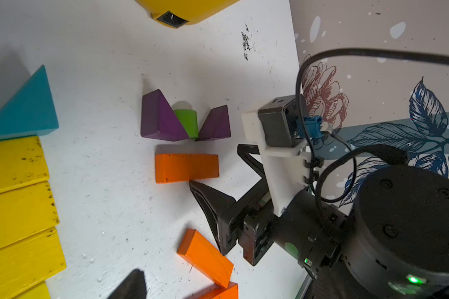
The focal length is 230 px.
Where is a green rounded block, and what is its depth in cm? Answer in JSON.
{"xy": [186, 116], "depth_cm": 26.9}
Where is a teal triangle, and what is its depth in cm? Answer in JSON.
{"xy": [26, 117], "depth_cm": 14.2}
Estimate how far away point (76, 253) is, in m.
0.180
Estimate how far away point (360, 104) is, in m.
0.631
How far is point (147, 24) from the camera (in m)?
0.257
